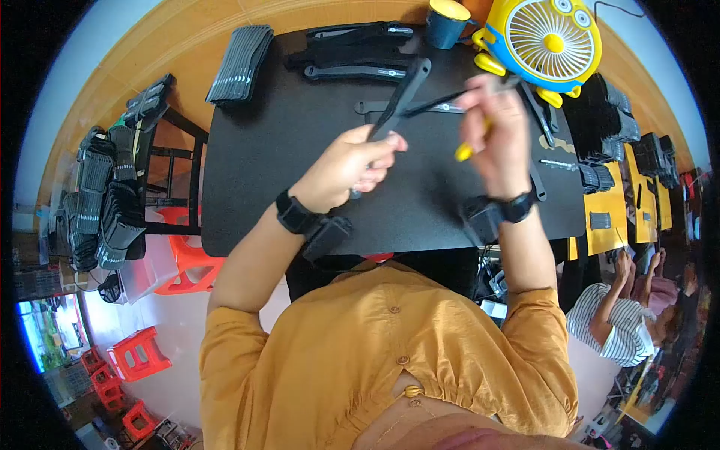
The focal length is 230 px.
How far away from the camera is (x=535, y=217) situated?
0.834ft

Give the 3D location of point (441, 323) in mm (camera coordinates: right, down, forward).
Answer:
(91, 109, 246)

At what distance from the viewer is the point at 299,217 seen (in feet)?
0.821

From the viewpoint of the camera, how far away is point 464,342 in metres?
0.227

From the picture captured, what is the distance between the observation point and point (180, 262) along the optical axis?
25.94 inches

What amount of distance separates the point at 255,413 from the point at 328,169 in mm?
263

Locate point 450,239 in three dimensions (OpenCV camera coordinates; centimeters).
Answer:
(13.6, 1.3, 34.8)

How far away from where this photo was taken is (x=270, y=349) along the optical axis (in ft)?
0.717

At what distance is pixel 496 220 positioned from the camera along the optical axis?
0.848 feet

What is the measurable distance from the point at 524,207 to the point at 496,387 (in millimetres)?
209

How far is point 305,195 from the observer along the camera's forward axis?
0.812ft

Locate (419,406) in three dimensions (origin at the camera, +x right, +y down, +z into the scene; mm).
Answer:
(51, 164, 165)

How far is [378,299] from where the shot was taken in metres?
0.299

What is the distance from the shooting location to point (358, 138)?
25.8cm
